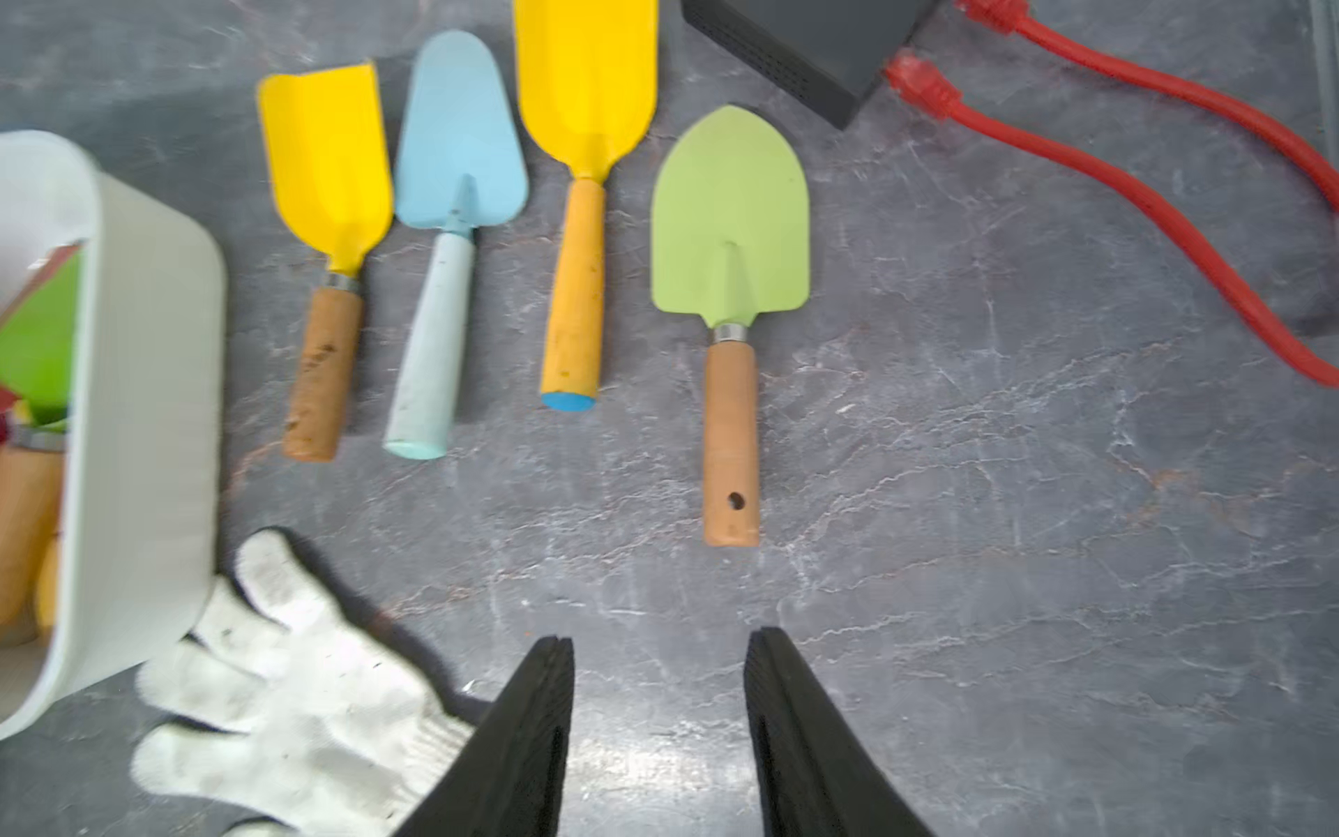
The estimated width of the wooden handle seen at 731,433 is 2.2 cm.
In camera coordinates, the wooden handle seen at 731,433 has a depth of 19.6 cm.
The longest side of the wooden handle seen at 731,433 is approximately 8.1 cm.
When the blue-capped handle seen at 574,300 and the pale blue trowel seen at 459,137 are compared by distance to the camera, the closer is the blue-capped handle.
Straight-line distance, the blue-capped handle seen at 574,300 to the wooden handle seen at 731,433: 8.9 cm.
